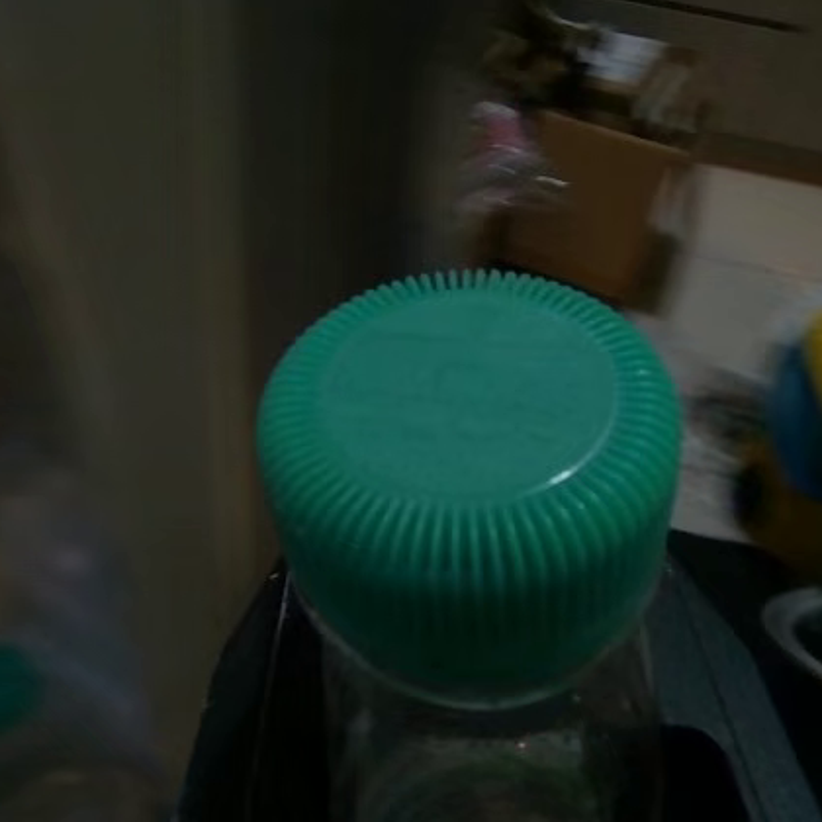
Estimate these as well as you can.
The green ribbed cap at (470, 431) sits six centimetres from the camera.
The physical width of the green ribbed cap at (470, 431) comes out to three centimetres.
